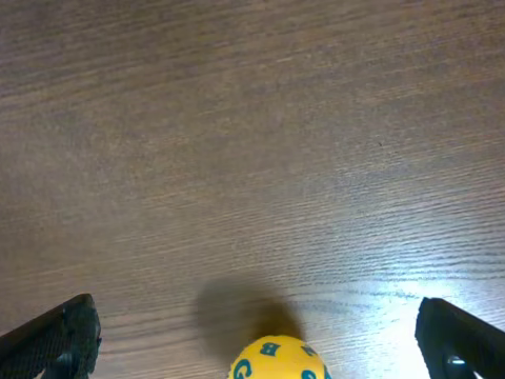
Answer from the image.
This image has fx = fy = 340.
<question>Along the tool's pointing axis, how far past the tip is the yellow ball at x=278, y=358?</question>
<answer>In the gripper's forward direction, the gap from the tips to the yellow ball at x=278, y=358 measures 6.4 centimetres.</answer>
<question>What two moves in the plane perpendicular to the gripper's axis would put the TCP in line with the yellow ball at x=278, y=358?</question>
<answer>Aligning the claw with the yellow ball at x=278, y=358 in the gripper's frame takes 0.9 centimetres right and 9.7 centimetres down.</answer>
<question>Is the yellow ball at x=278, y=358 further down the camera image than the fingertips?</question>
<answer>Yes.</answer>
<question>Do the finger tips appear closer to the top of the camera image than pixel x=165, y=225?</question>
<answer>No.</answer>
